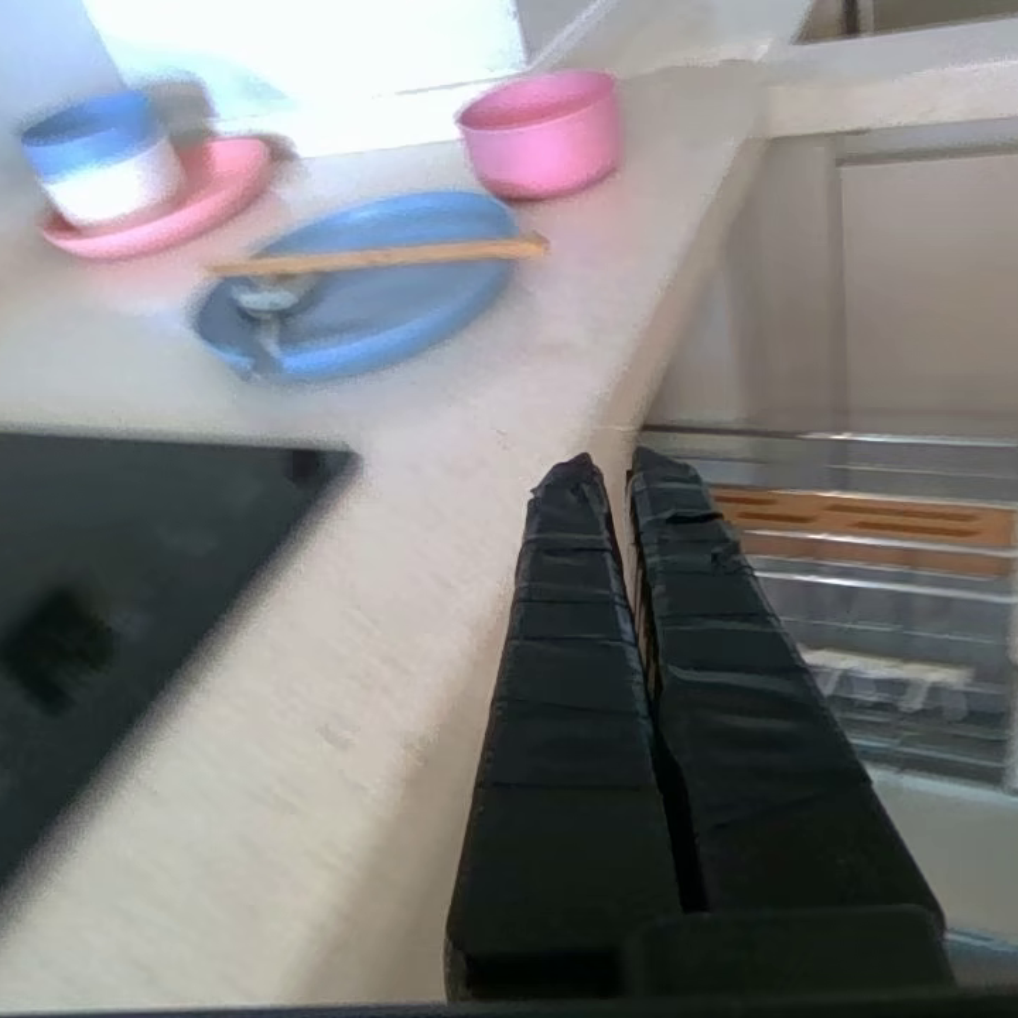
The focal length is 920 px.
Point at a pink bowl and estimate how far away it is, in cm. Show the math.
Position in the image: (545, 125)
Opposite edges: (467, 151), (619, 122)
Apparent span = sqrt((619 - 467)^2 + (151 - 122)^2) = 155 px
Actual span: about 10.4 cm
Distance from the camera = focal length * actual span / apparent span = 920 * 10.4 / 155 = 61.7 cm
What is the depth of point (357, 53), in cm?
77.3
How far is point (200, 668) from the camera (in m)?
0.345
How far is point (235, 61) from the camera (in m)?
0.826
